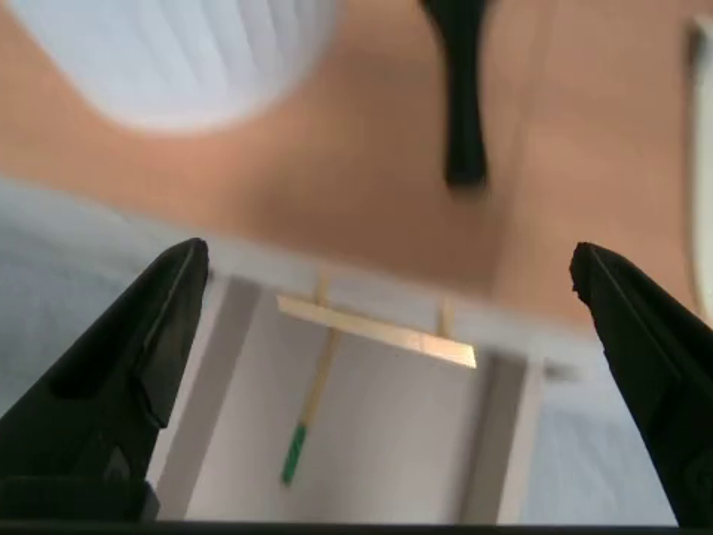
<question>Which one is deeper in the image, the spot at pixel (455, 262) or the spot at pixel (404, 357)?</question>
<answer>It would be the spot at pixel (404, 357).</answer>
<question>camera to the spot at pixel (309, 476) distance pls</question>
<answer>Around 62.2 centimeters.</answer>
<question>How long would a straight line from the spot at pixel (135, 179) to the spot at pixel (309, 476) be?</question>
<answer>Estimated: 48.0 centimeters.</answer>
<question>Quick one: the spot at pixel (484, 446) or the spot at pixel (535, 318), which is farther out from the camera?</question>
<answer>The spot at pixel (484, 446) lies farther out.</answer>
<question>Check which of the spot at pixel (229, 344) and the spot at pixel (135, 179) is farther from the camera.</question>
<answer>The farther one is the spot at pixel (229, 344).</answer>
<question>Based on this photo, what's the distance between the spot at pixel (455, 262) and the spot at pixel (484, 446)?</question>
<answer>About 41.7 centimeters, straight-line.</answer>
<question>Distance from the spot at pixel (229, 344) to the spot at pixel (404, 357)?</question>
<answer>22.4 centimeters</answer>
